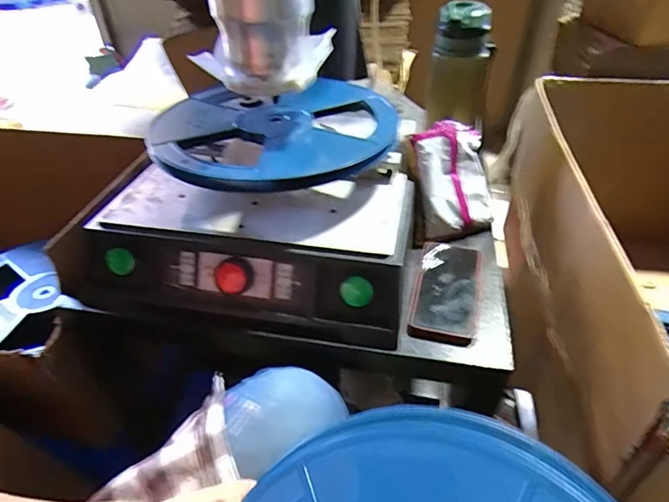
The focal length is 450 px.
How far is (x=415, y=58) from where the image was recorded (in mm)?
1807

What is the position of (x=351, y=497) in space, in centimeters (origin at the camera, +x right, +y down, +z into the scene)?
(1.1, 16.6, 30.6)

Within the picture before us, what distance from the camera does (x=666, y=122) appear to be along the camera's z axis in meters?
0.84

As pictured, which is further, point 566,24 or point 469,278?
point 566,24

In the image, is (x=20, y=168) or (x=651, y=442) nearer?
(x=651, y=442)

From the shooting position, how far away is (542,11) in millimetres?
1980

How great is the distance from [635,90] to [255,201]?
73.0 centimetres

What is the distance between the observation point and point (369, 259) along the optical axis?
49.3 cm

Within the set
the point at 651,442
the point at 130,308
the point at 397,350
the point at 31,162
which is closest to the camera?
the point at 651,442

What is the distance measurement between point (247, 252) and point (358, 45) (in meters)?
0.49

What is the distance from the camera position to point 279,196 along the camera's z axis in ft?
1.89

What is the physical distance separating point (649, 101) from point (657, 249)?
30.9cm

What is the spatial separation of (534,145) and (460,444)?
767mm

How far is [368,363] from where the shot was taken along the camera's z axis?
1.704 feet

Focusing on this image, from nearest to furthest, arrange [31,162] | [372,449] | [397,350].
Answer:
1. [372,449]
2. [397,350]
3. [31,162]

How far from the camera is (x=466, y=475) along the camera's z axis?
0.28m

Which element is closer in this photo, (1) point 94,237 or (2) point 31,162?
(1) point 94,237

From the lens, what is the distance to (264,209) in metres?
0.58

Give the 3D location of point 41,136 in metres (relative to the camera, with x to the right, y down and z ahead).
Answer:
(-0.543, -0.213, 0.843)

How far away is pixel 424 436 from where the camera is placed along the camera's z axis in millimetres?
308

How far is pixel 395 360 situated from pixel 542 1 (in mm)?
2092

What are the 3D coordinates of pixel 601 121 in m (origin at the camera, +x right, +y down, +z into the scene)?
(0.511, -0.247, 0.870)

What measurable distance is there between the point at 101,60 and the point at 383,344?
7.572 feet
